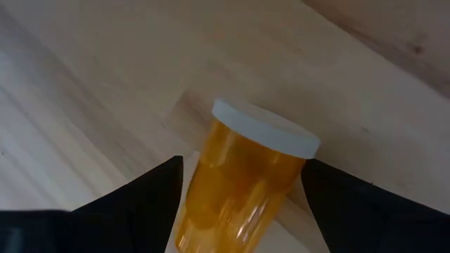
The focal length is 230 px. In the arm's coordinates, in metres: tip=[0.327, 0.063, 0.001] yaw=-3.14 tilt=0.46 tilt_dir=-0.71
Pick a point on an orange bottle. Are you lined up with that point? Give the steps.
Orange bottle: at (242, 184)
Spot straight below the gripper: (247, 168)
Offset right in the picture ~ 0.006 m, after correcting for the viewing angle (in raw pixels, the point is left of the landing spot)
Offset up in the picture ~ 0.000 m
Picture right, in the arm's axes = (cos(yaw), sin(yaw)) = (cos(-3.14), sin(-3.14)) = (-1.000, -0.002)
Picture up, in the arm's axes = (-sin(yaw), cos(yaw)) = (0.002, -1.000)
Move = offset right * picture right + offset up * picture up = 0.006 * (-1.000, -0.002) + 0.000 * (0.002, -1.000) = (-0.006, 0.000) m
Target = tip + move = (0.327, 0.063) + (-0.006, 0.000) = (0.321, 0.063) m
Length of the move = sqrt((-0.006)**2 + 0.000**2) = 0.006 m
Lined up (within 0.02 m)? 0.006 < 0.02, so yes
